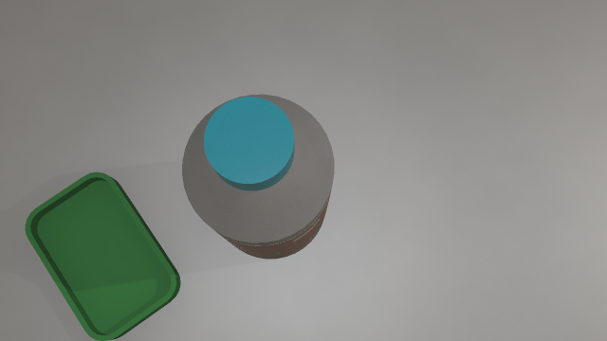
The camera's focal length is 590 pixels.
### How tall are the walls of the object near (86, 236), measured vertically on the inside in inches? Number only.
0.3

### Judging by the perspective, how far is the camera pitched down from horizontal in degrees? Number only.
78

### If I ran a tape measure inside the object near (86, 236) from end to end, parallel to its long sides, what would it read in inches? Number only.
3.0

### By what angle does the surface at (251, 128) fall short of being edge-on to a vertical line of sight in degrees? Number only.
90

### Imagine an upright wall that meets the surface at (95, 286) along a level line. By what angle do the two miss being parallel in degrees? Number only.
90

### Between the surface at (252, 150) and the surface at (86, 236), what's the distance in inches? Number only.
6.5

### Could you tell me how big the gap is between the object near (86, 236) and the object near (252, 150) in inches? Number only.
1.2

